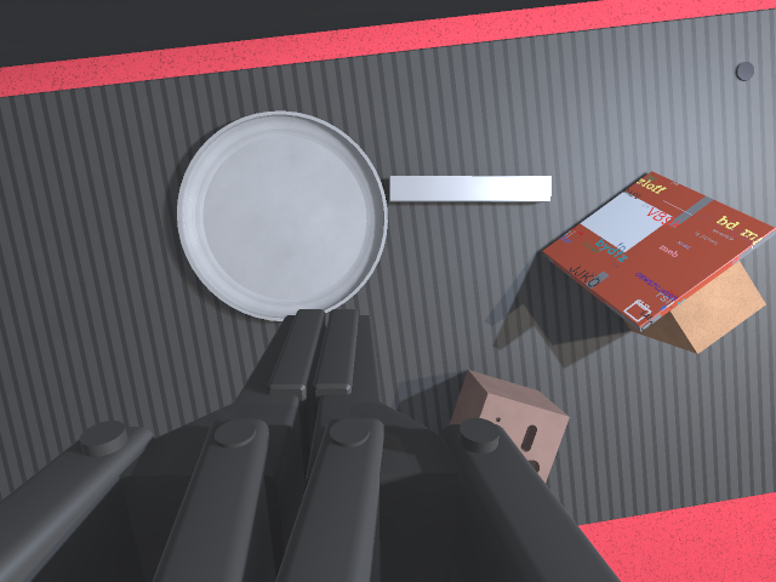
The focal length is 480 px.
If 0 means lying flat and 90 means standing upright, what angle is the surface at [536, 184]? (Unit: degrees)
0

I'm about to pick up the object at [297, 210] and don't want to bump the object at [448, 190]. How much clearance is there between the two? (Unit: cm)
0.4

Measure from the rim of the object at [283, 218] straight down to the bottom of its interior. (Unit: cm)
1.2

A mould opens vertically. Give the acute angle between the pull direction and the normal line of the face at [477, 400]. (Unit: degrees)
90

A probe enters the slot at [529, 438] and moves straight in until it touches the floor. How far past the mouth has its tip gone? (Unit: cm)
1.5

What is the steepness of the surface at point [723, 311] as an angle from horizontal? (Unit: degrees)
0

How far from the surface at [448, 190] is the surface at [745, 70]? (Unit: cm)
33.9

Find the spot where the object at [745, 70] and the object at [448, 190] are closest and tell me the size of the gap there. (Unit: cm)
22.9

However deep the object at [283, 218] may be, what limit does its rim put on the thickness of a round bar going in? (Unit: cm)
19.8

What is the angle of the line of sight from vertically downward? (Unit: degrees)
8

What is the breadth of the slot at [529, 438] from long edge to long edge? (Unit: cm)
1.0

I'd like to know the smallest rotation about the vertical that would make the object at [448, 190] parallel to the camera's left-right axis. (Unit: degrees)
0

